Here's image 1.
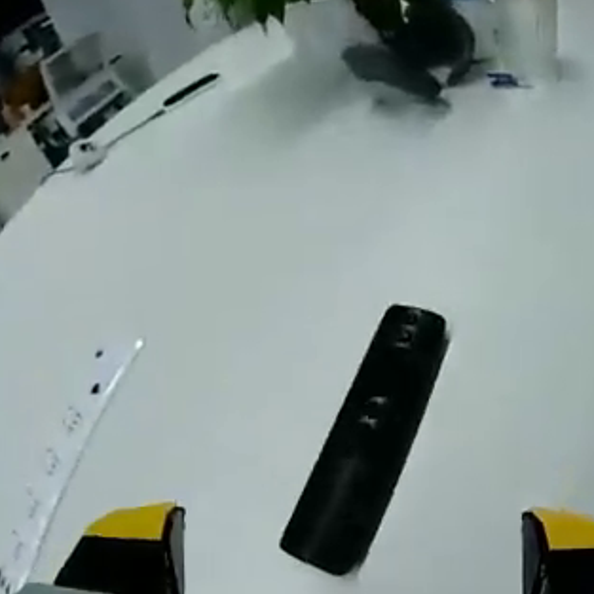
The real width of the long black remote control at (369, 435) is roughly 4.1 cm.
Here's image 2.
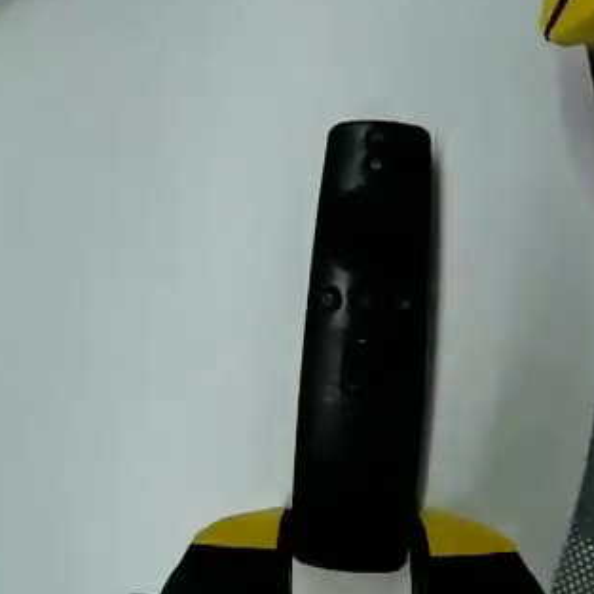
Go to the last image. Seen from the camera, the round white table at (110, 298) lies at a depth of 13.7 cm.
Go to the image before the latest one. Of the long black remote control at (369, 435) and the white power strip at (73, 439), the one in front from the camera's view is the long black remote control.
